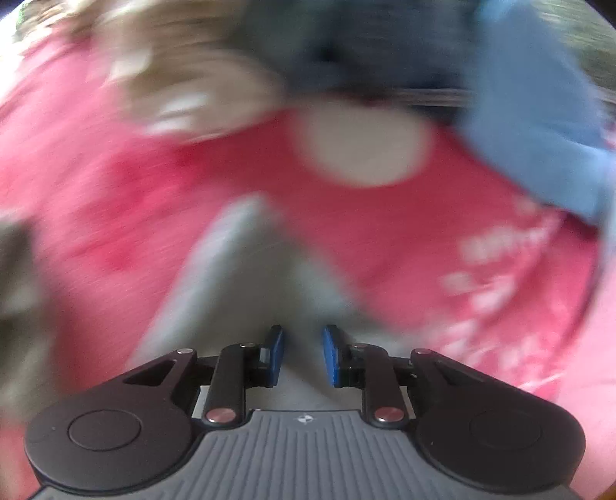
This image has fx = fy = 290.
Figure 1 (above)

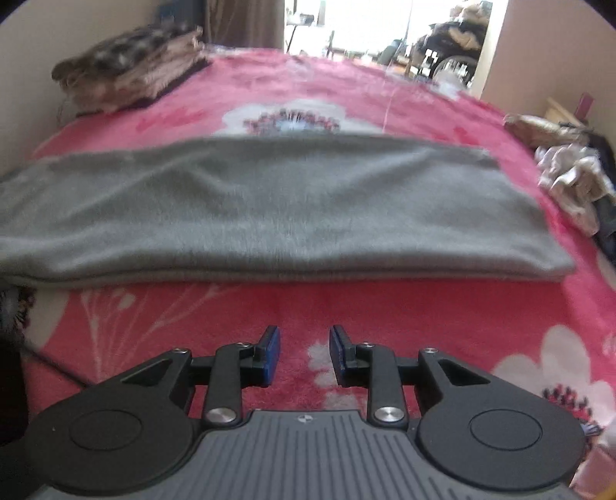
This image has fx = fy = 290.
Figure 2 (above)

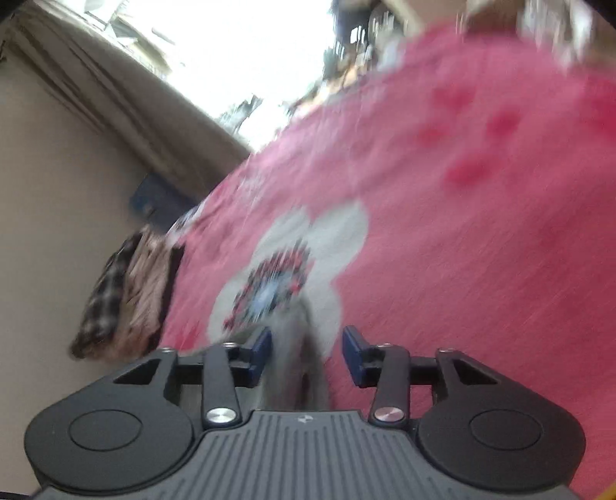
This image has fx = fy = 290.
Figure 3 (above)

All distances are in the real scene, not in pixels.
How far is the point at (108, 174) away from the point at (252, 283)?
160.1cm
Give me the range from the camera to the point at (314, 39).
212.4cm
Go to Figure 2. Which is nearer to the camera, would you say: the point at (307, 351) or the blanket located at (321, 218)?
The point at (307, 351)
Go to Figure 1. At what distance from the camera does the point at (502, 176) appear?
17.5cm
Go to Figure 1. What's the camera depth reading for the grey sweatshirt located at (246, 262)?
15.7cm
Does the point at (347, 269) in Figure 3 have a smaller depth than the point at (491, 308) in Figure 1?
No
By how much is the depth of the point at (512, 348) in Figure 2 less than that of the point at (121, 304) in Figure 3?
28.1cm
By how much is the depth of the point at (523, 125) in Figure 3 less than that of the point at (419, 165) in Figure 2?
13.8cm
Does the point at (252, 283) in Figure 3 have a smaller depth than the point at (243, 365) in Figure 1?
No
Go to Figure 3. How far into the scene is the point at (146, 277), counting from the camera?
54.4cm
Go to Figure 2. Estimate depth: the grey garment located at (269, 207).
25.1cm
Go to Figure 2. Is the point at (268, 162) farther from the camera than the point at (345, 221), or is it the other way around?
The point at (268, 162)
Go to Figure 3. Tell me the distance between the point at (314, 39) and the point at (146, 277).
272.9cm
